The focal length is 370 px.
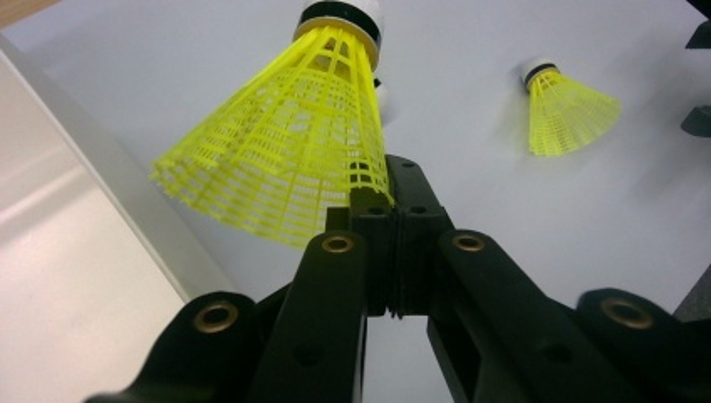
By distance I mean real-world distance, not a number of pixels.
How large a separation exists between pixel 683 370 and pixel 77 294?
11.48 inches

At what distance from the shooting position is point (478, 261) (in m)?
0.074

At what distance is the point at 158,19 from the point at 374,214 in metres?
0.310

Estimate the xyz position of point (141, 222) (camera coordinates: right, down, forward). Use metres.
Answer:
(-0.061, 0.006, 0.103)

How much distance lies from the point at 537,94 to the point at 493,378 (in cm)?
29.6

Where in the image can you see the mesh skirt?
[285,158]

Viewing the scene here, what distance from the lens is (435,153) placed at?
0.966 feet

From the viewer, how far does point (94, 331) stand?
228 millimetres

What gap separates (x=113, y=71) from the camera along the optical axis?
282 mm

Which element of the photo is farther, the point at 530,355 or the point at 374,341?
the point at 374,341

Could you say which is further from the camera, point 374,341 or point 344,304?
point 374,341

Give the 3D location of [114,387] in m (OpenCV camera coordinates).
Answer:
(-0.148, 0.114, 0.221)

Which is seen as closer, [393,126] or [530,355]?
[530,355]

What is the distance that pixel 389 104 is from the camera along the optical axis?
301 millimetres

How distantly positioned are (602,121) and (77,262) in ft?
1.272

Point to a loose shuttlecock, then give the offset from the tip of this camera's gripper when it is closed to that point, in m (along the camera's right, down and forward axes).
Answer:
[569, 109], offset (0.162, -0.067, 0.174)

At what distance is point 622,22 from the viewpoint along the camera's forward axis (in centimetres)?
35.6

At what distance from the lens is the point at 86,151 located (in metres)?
0.120

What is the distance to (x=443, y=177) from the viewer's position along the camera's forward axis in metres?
0.290
